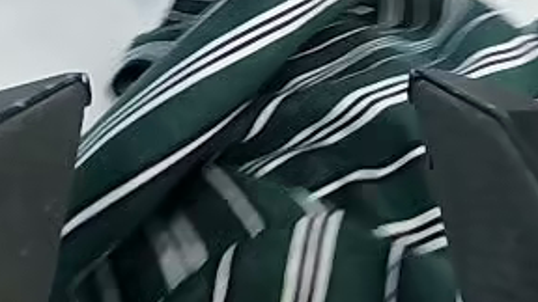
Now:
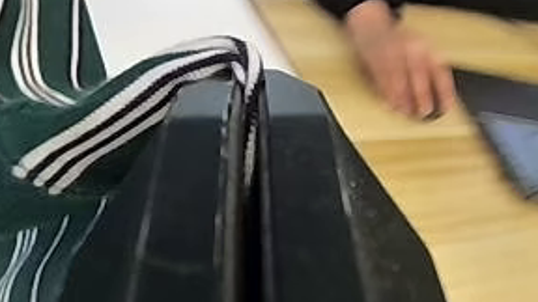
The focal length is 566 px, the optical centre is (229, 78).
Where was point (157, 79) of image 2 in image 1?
moved
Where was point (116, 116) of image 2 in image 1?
moved
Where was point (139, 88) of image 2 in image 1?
moved
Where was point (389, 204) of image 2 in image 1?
on the gripper
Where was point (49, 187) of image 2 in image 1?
moved
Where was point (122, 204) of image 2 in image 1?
on the gripper
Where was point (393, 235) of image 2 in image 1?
on the gripper
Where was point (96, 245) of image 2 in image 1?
on the gripper
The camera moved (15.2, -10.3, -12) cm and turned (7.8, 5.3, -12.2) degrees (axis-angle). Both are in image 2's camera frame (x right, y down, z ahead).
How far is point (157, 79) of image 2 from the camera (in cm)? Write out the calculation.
Same point in image 1: it moved, so can't triangulate
Estimated depth: about 9.1 cm
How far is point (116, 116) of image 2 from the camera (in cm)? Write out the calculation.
Same point in image 1: it moved, so can't triangulate
Estimated depth: about 9.1 cm
